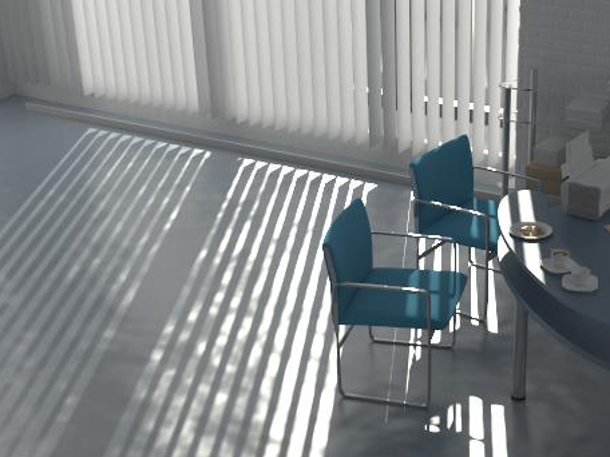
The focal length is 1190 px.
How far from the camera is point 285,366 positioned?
5.26 m

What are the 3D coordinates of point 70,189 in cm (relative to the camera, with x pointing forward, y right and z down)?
(733, -140, -23)

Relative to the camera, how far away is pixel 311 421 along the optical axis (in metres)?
4.84

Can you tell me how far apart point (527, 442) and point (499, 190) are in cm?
267

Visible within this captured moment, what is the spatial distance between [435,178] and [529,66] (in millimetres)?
1207

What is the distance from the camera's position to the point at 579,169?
4.82 metres

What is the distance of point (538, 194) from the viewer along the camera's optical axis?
4599 mm

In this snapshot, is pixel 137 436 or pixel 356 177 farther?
pixel 356 177

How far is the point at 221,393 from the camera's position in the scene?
5.08 metres

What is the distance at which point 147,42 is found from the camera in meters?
8.03

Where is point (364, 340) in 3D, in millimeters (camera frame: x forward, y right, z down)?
(5438, 274, 513)

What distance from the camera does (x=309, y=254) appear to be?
632 centimetres

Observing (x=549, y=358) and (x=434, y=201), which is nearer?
(x=549, y=358)

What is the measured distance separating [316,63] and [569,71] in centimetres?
170

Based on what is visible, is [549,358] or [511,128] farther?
[511,128]

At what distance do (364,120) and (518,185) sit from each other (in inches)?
54.9

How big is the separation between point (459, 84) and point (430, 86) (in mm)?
205

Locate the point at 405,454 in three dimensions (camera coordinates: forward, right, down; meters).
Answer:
(4.58, 0.39, 0.88)

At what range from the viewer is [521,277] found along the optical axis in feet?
14.0

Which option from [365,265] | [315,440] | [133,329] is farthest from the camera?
[133,329]

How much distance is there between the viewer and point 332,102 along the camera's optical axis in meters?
7.41

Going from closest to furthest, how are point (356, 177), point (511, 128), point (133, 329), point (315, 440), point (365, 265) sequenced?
point (315, 440)
point (365, 265)
point (133, 329)
point (511, 128)
point (356, 177)

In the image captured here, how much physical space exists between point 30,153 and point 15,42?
1.14 metres
